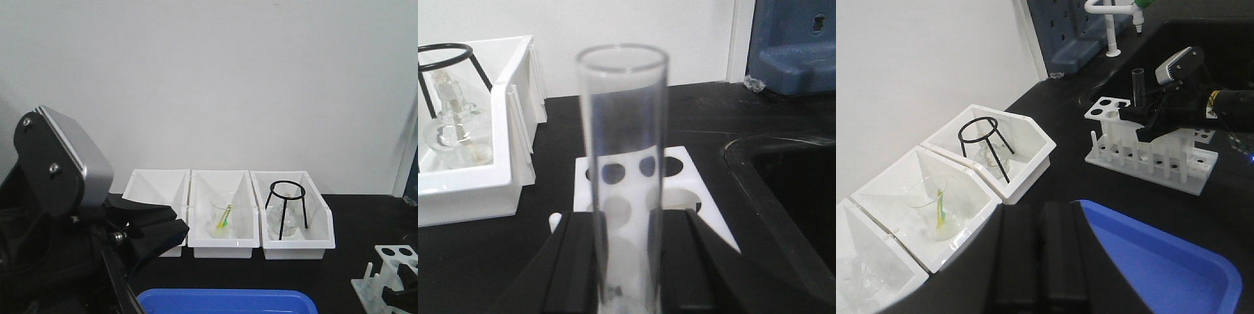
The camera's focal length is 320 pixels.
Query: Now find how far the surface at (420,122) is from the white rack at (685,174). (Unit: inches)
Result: Roughly 13.1 in
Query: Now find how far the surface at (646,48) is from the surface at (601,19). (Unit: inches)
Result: Roughly 3.1 in
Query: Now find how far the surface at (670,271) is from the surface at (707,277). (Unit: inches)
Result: Roughly 0.3 in
